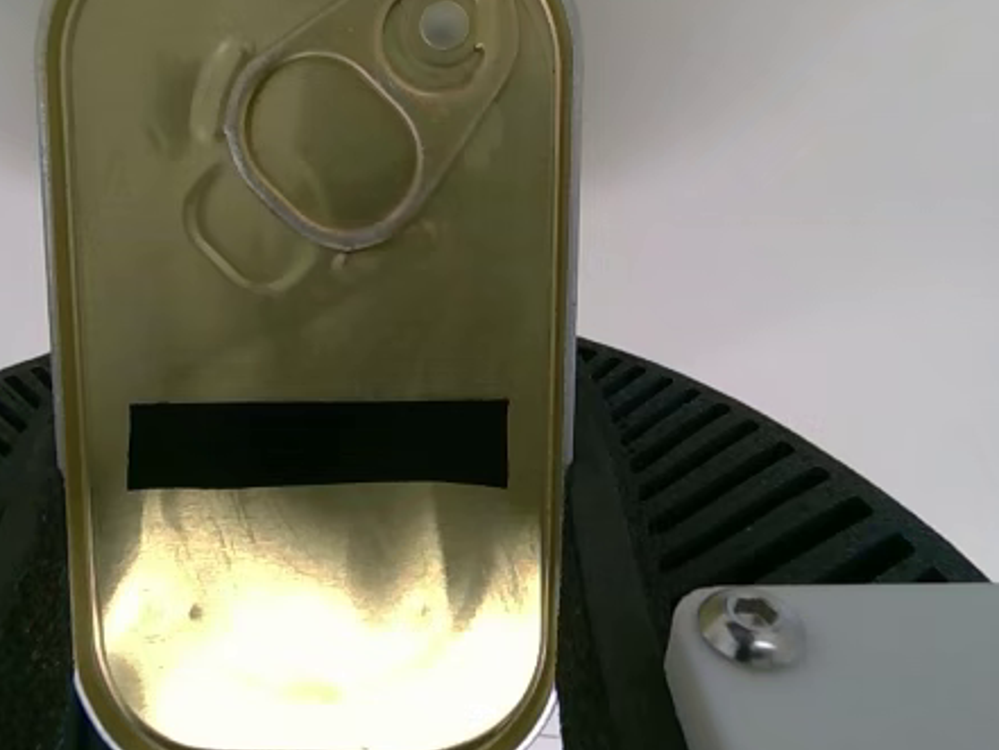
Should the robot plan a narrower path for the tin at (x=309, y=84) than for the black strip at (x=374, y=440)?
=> No
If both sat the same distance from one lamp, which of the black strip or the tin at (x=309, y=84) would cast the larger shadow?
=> The tin
